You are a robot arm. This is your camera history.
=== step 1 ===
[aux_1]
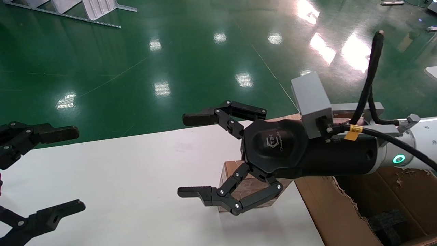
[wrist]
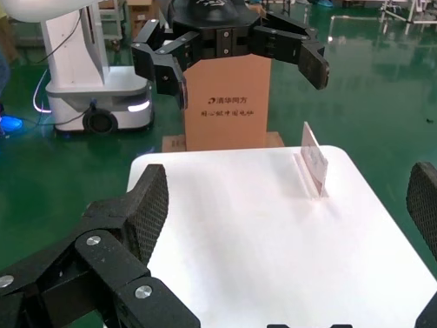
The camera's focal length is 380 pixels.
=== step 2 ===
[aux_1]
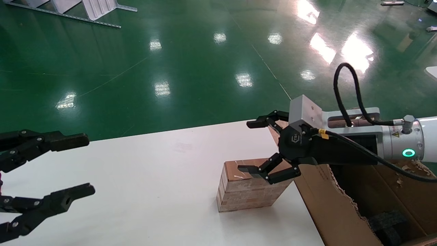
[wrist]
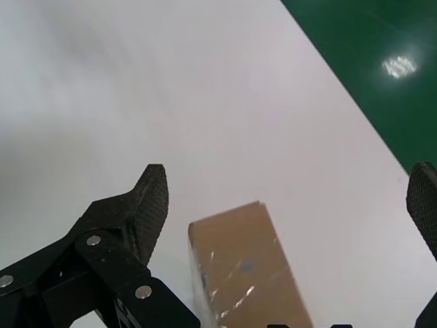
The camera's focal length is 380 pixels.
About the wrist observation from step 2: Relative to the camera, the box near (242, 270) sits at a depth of 0.2m.
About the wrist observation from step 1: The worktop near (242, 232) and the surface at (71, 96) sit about 2.0m from each other.
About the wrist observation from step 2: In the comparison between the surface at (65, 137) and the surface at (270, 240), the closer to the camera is the surface at (270, 240).
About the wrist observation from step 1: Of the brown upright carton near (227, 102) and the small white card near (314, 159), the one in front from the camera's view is the small white card.
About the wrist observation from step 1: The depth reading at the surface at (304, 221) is 0.8m.
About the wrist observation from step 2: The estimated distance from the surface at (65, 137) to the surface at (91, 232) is 0.5m.
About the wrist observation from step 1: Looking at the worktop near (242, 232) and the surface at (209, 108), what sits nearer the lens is the worktop near (242, 232).
